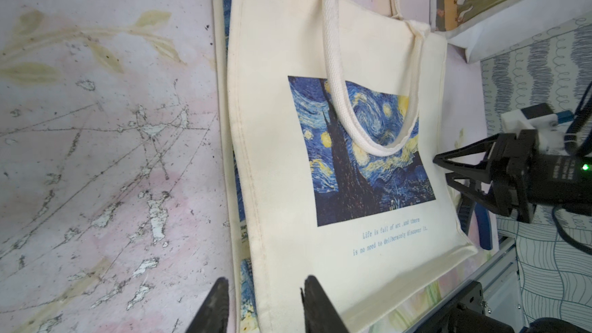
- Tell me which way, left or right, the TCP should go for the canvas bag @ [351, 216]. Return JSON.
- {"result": "right"}
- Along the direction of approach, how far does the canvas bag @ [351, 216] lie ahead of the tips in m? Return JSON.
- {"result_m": 0.12}
